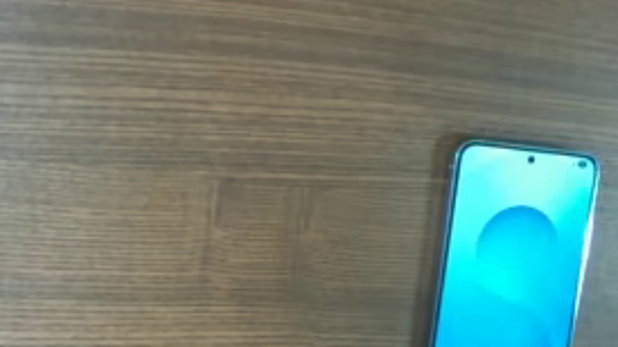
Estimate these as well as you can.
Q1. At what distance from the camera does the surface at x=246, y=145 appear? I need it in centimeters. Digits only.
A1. 29

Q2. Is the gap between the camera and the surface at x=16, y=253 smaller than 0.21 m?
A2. No

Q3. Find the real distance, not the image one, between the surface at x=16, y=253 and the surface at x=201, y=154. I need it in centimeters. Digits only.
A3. 8

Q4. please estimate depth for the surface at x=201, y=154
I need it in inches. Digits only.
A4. 11

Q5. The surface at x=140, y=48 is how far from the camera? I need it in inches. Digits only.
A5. 11

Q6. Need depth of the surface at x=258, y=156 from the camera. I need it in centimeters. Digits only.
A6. 29

